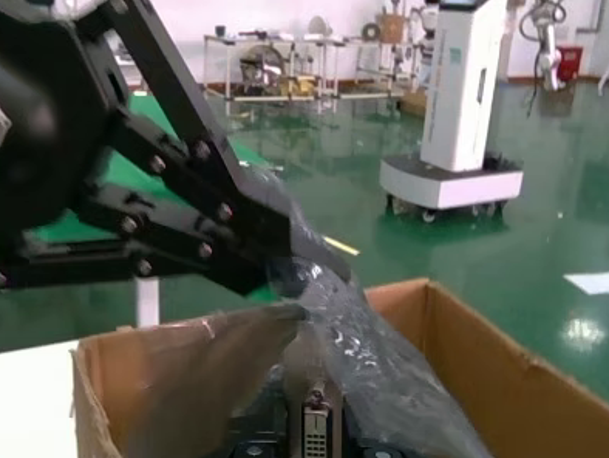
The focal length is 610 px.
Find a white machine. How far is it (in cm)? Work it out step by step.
Position in the image: (453, 174)
Edges: (437, 16), (453, 207)
Size in the image = sqrt((453 - 437)**2 + (207 - 16)**2) = 192 px
Actual size ~ 96.2 cm
Depth = focal length * actual size / size in the image = 610 * 96.2 / 192 = 305.6 cm
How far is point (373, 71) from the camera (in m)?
6.052
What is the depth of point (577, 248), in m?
2.877
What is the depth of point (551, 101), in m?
6.507
